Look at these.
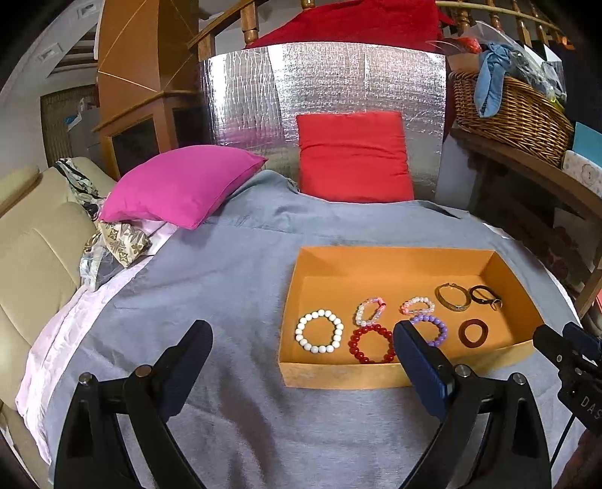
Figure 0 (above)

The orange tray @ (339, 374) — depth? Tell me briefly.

I'd say 20.3 centimetres.

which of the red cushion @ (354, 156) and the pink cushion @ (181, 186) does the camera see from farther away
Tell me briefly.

That's the red cushion.

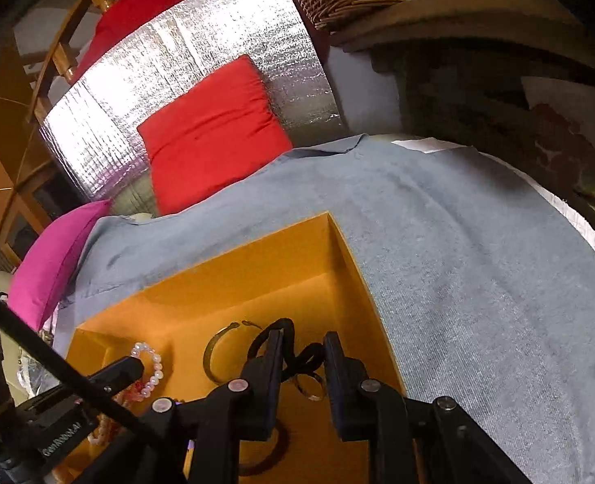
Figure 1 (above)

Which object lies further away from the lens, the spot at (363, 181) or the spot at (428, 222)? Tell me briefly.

That would be the spot at (363, 181).

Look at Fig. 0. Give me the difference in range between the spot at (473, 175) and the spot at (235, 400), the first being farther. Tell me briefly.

Around 59.7 centimetres, I think.

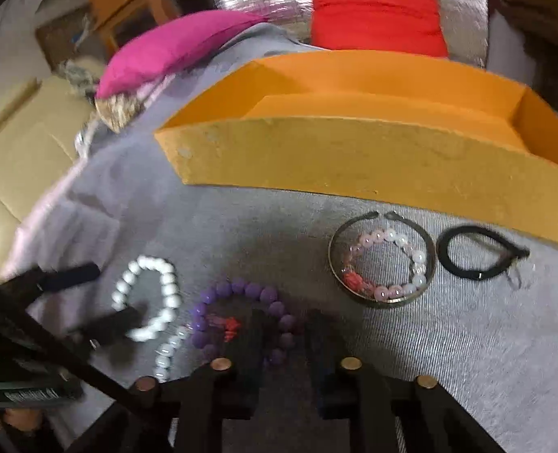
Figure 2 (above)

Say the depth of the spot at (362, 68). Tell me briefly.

About 24.7 centimetres from the camera.

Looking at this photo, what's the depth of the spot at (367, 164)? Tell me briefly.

13.8 centimetres, roughly.

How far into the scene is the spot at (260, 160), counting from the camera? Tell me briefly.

Depth: 16.9 centimetres.

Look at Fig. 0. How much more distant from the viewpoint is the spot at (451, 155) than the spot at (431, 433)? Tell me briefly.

I'd say 63.6 centimetres.

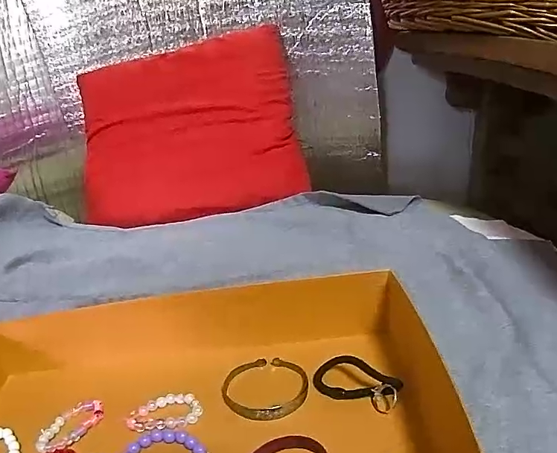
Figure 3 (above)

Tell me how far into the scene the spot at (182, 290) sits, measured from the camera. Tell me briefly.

Maybe 47.8 centimetres.

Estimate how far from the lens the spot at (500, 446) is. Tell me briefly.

The camera is 25.2 centimetres from the spot at (500, 446).

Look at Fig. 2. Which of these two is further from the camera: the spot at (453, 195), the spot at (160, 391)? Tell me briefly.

The spot at (453, 195).

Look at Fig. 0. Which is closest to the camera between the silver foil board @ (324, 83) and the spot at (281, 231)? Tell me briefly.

It's the spot at (281, 231).

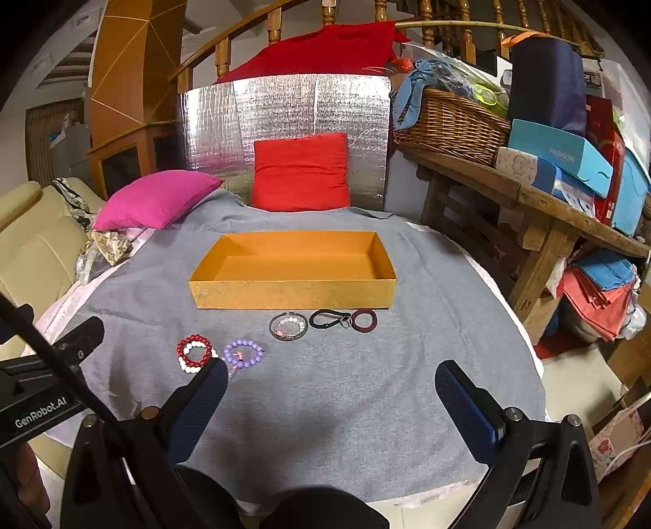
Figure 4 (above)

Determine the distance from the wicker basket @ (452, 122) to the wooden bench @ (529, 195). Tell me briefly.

That's roughly 40.6 centimetres.

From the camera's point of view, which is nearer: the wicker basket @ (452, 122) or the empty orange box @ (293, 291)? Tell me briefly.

That's the empty orange box.

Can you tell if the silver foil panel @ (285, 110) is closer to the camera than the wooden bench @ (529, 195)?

No

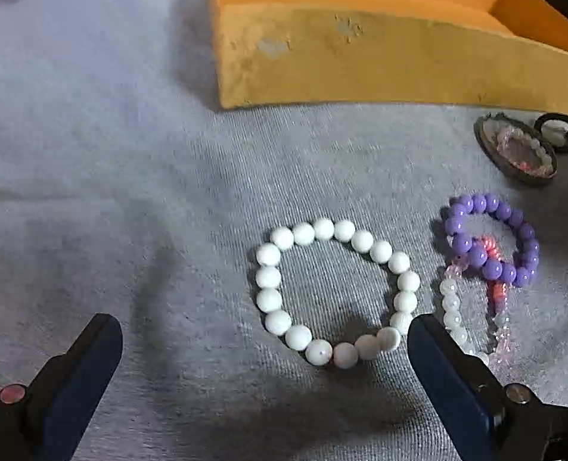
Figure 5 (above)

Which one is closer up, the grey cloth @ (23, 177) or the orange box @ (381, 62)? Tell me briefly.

The grey cloth, I think.

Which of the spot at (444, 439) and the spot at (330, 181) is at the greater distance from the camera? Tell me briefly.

I think the spot at (330, 181).

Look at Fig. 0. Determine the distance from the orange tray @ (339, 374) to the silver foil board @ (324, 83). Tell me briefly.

It comes to 93.2 centimetres.

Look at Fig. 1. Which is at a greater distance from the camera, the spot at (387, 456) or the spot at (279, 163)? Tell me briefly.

The more distant is the spot at (279, 163).

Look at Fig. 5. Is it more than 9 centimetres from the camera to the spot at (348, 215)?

Yes

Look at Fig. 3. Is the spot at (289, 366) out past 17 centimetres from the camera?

Yes

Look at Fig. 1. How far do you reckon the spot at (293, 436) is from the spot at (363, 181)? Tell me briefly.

Somewhere around 28.9 centimetres.

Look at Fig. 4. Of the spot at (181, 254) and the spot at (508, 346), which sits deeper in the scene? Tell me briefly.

The spot at (181, 254) is more distant.

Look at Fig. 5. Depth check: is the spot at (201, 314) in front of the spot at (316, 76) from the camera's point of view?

Yes

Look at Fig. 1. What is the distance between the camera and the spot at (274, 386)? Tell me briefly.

Approximately 7.8 centimetres.

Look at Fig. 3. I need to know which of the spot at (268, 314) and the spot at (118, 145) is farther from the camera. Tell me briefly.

The spot at (118, 145) is farther.

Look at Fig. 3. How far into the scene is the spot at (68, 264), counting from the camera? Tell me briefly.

56.2 centimetres from the camera.

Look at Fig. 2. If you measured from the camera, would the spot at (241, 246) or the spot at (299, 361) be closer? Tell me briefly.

It looks like the spot at (299, 361) is nearer.

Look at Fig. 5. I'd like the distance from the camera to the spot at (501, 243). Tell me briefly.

16.3 centimetres from the camera.

